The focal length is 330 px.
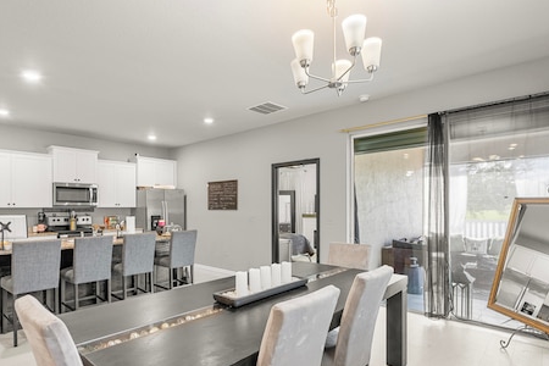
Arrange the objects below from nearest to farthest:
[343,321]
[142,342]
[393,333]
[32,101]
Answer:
[142,342]
[343,321]
[393,333]
[32,101]

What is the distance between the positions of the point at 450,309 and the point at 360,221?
1.50 m

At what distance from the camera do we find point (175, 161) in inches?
289

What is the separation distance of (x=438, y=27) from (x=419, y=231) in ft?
7.64

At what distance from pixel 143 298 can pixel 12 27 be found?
2.31m

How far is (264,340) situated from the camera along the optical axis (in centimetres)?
121

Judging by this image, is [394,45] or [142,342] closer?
[142,342]

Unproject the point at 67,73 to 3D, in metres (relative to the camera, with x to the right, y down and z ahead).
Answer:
(-2.16, -1.12, 3.36)

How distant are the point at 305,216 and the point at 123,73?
4.68 metres

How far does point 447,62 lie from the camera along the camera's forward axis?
343cm

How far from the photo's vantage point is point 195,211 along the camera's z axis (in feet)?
22.6

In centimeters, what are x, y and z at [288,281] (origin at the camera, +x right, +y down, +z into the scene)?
(9, 69, 225)

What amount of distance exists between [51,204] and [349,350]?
555cm

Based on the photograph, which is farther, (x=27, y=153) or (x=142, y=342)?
(x=27, y=153)

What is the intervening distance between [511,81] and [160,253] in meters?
4.59

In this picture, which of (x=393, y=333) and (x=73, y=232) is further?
(x=73, y=232)

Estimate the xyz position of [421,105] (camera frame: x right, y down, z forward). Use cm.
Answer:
(172, -89, 410)

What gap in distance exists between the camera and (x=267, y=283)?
6.91ft

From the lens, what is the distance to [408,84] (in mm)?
3981

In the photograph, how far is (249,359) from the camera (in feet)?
4.03

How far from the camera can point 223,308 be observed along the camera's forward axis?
5.99 ft

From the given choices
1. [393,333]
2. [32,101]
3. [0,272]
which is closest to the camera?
[393,333]

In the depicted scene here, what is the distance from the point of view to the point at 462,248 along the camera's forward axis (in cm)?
374
